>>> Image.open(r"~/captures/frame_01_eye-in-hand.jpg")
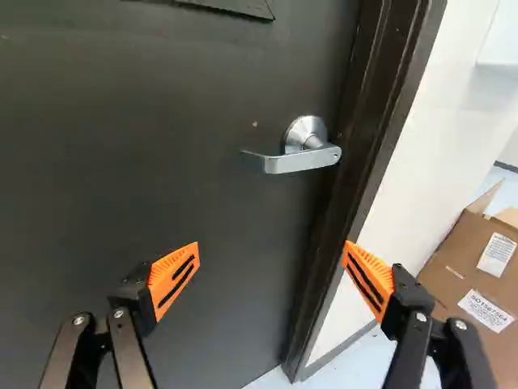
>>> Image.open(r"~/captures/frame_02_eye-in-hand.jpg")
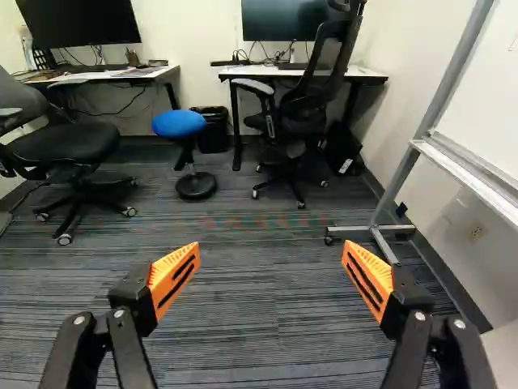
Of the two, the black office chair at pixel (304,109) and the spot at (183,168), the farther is the spot at (183,168).
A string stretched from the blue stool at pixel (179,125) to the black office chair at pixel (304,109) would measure 0.726 metres.
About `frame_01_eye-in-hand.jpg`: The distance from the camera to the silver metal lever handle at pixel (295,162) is 0.249 metres.
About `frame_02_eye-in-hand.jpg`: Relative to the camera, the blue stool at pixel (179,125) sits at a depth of 1.111 metres.
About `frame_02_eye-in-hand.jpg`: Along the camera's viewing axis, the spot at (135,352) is 0.082 metres out.
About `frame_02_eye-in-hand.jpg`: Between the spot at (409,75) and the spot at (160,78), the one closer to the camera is the spot at (409,75).
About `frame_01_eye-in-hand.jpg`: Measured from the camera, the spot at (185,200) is 0.276 metres away.
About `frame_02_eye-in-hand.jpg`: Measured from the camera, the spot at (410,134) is 1.213 metres away.
